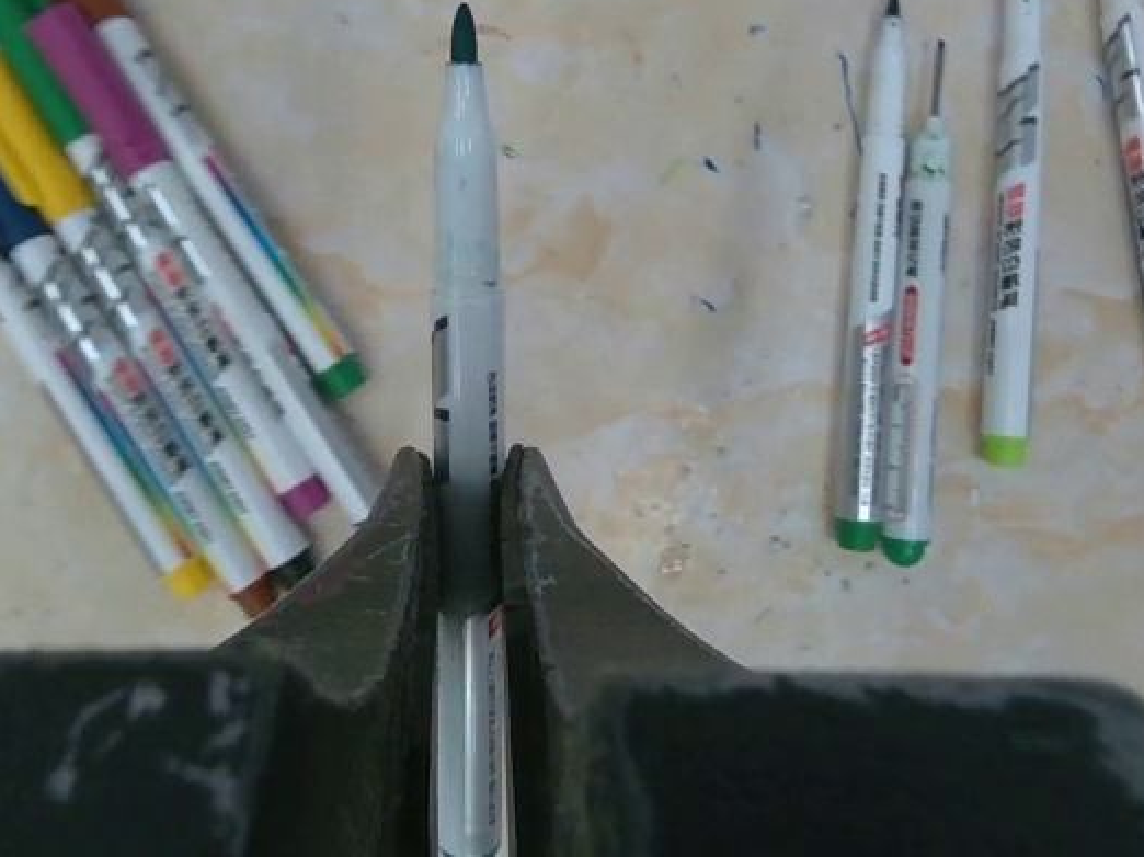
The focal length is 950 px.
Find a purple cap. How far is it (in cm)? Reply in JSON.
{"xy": [71, 47], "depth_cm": 20.6}
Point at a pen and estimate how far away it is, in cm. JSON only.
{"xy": [1020, 69], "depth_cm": 22.8}
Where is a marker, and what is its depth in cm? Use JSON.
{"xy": [1136, 84], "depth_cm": 23.0}
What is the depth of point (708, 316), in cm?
23.1
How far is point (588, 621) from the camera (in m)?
0.08
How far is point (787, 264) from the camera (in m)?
0.23
